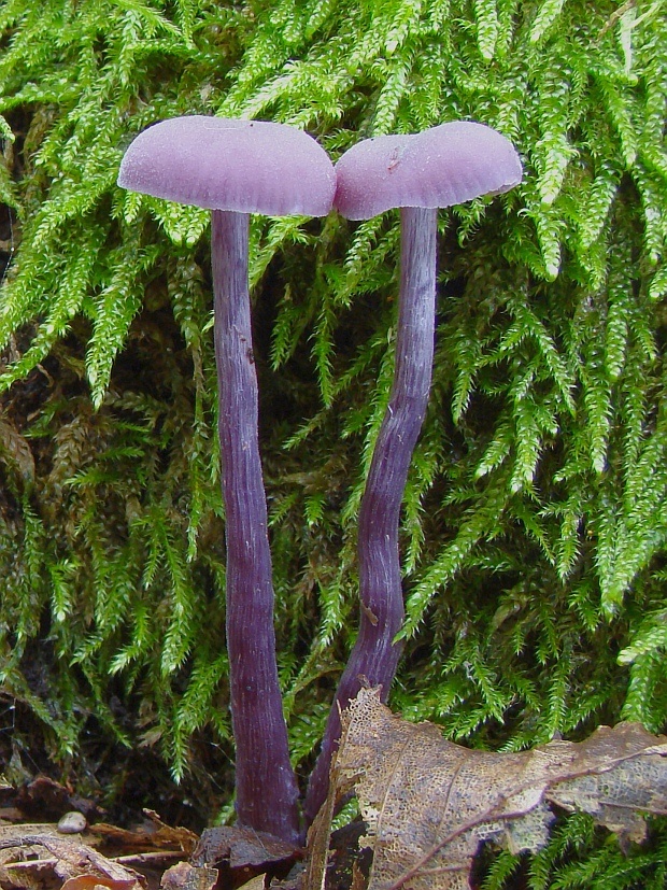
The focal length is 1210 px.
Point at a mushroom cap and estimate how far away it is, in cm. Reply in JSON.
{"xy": [230, 166], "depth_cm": 14.9}
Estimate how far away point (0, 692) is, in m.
0.20
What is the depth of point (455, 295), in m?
0.19
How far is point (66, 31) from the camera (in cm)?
19.9
